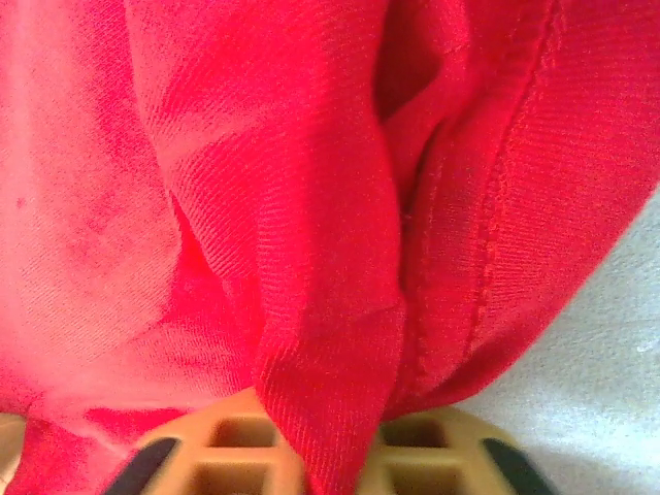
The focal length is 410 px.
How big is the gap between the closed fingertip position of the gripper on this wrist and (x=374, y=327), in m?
0.037

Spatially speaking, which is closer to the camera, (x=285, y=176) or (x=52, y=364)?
(x=285, y=176)

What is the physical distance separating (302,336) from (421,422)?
0.029 meters

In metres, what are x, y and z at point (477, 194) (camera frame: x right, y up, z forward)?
(0.024, 0.008, 0.064)

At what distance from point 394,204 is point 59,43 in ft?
0.261

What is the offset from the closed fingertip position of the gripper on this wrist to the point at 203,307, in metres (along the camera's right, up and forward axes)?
(-0.030, 0.019, 0.001)

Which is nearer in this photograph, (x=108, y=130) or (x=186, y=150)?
(x=186, y=150)

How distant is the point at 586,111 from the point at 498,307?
0.033 metres

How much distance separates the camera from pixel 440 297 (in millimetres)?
67

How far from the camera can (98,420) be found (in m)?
0.136

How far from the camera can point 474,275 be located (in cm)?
6.7

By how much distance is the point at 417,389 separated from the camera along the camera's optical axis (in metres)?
0.068

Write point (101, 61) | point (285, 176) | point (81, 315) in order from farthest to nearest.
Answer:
1. point (81, 315)
2. point (101, 61)
3. point (285, 176)

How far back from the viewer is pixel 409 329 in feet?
0.220

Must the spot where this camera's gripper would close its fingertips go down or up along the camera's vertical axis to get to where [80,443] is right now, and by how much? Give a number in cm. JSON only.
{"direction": "down", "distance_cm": 4.2}

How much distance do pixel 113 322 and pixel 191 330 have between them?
24 millimetres

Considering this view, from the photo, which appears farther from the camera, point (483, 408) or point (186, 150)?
point (483, 408)

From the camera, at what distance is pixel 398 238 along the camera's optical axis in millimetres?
65

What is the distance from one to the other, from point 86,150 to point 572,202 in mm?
100

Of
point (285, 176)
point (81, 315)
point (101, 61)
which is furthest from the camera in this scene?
point (81, 315)

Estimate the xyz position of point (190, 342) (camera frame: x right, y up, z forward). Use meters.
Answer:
(-0.033, -0.024, 0.097)

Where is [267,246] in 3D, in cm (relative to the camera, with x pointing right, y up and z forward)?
(-0.9, 0.0, 6.4)

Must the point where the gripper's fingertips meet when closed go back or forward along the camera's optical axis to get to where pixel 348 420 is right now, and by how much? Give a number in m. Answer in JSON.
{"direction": "back", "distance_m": 0.036}

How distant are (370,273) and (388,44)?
0.117 ft

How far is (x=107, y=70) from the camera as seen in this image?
0.273 feet

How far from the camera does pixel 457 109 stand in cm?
6.4

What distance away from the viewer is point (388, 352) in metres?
0.064
